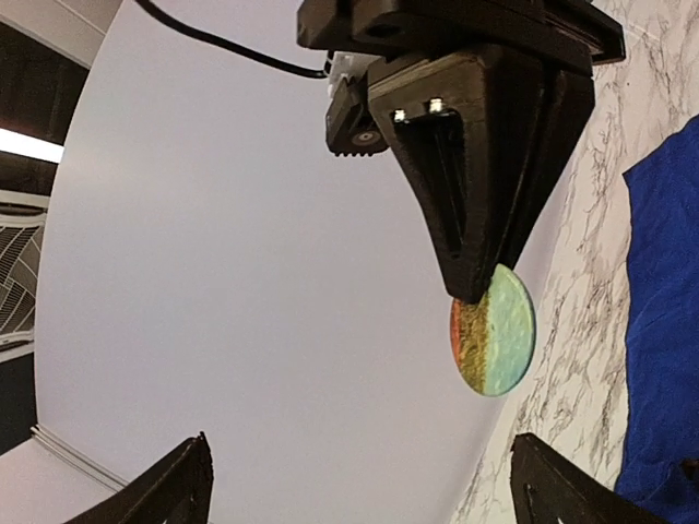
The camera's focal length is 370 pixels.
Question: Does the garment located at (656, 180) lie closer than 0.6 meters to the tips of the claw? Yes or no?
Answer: Yes

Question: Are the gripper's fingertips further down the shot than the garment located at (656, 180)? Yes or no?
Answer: Yes

